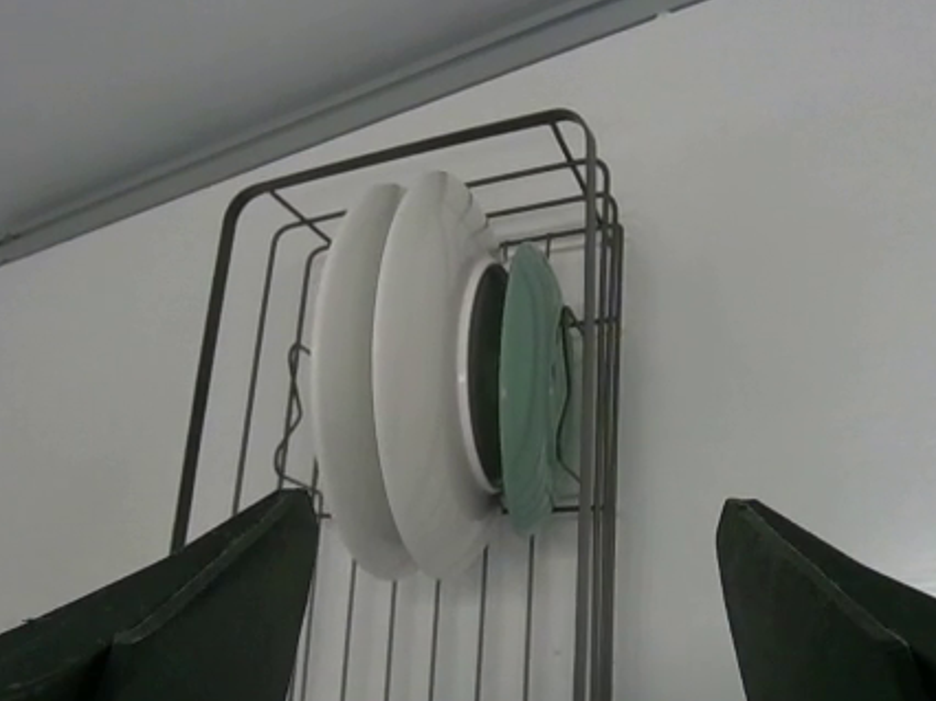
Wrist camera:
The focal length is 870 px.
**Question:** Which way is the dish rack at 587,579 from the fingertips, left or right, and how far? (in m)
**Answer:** About 0.038 m right.

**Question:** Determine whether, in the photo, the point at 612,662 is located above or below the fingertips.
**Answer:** The point at 612,662 appears below the fingertips in the photo.

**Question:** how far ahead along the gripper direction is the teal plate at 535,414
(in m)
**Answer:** Something like 0.171 m.

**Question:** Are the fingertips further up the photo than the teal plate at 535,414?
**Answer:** No.

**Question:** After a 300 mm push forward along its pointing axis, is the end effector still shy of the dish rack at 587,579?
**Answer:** No

